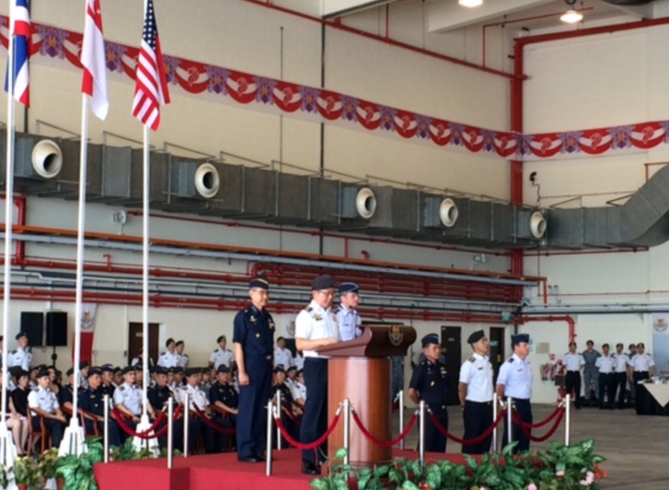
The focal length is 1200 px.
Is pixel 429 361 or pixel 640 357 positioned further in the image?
pixel 640 357

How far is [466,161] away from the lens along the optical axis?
31.1 meters

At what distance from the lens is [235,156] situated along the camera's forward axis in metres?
24.9

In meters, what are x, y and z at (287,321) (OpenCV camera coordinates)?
(-1.03, 1.68, 26.16)

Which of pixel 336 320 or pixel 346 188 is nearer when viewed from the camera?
pixel 336 320

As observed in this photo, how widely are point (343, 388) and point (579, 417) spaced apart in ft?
59.9

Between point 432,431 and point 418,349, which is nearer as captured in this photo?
point 432,431

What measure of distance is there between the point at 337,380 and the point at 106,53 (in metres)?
14.3

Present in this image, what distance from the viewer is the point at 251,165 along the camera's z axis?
2522 cm

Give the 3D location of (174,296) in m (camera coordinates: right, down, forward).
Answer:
(-3.22, 1.03, 24.03)

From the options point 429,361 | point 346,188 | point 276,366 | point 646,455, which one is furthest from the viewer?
point 346,188

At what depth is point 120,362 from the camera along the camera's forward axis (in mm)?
22851

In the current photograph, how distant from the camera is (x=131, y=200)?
22.0m

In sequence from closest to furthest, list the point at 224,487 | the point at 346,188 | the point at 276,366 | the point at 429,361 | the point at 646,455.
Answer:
the point at 224,487 → the point at 429,361 → the point at 646,455 → the point at 276,366 → the point at 346,188

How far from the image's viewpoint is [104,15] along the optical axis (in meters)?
22.6

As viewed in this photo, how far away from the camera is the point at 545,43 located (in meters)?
33.0

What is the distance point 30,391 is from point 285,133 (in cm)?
1096

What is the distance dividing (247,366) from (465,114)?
21.2 meters

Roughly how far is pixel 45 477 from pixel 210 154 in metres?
12.5

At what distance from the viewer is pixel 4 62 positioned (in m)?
21.0

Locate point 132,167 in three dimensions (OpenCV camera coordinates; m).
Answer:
(-3.68, -1.42, 21.71)

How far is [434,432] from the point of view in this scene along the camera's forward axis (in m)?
13.4

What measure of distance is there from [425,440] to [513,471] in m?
2.21
